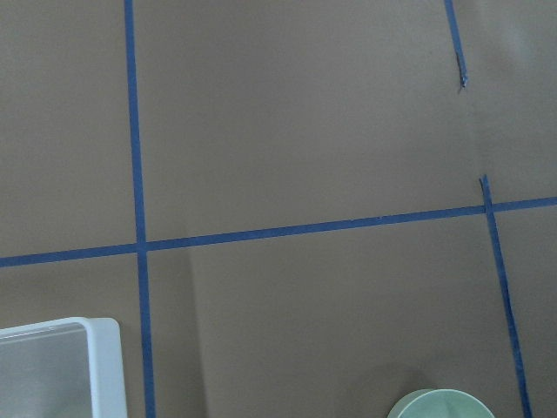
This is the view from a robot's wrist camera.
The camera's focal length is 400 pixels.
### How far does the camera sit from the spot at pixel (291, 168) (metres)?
Around 0.466 m

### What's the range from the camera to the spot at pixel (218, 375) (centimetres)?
Around 42.2 cm

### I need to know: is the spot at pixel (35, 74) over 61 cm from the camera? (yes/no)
No

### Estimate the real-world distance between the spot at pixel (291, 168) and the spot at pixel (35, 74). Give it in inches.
Around 12.2 in

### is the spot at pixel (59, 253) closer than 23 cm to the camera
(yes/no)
No

